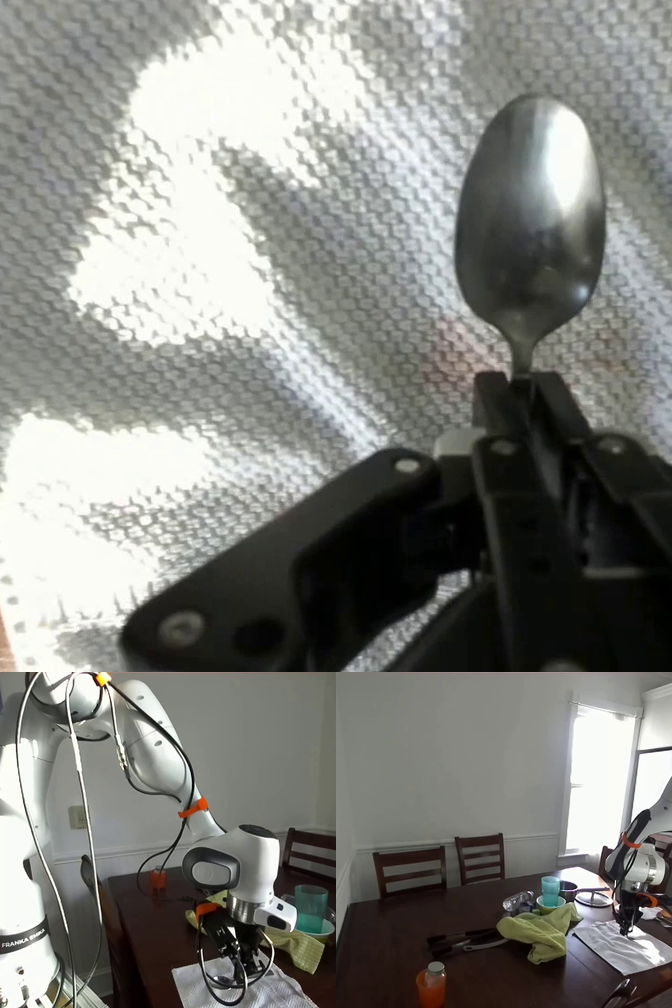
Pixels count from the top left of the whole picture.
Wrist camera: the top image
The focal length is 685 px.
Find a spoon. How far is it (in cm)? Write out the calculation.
Position in the image: (530, 211)
Edge pixels: (530, 95), (530, 362)
Span in the image = 362 - 95 = 267 px
Physical span ≈ 6.2 cm
Depth = focal length × physical span / span in the image = 685 × 6.2 / 267 = 15.9 cm
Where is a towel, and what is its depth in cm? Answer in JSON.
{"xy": [357, 244], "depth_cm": 19.6}
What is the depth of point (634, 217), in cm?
20.2
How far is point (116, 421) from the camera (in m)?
0.205
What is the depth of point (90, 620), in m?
0.229
